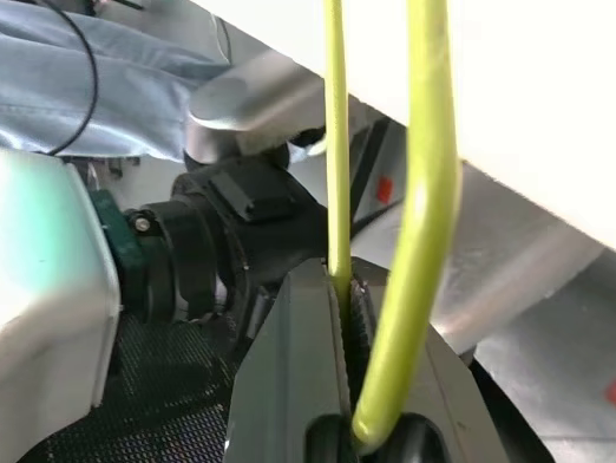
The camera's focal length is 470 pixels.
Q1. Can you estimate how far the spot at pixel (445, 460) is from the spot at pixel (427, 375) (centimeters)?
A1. 1.2 cm

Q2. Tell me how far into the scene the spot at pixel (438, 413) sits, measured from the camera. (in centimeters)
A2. 6.1 cm

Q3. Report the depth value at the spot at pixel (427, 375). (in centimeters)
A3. 6.6 cm

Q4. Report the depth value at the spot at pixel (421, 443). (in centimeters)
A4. 6.1 cm

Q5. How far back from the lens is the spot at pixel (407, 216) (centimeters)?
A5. 5.1 cm

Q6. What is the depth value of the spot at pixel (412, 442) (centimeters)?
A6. 6.2 cm

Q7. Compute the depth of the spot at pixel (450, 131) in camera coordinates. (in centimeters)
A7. 4.9 cm

